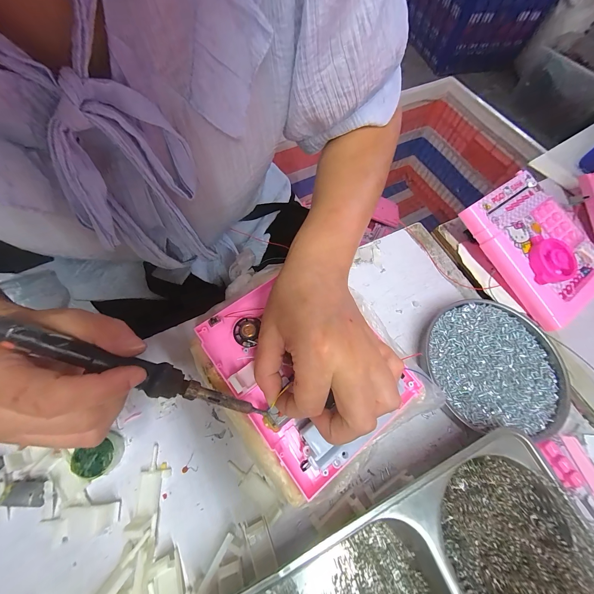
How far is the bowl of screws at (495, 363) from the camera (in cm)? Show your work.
Opposite edges: (420, 365), (564, 366)
Physical size ≈ 14.8 cm
Size in pixels = √((564 − 420)² + (366 − 365)²) = 144 px
Focal length ≈ 260 px
Distance = focal length × physical size ÷ size in pixels = 260 × 14.8 ÷ 144 = 26.7 cm
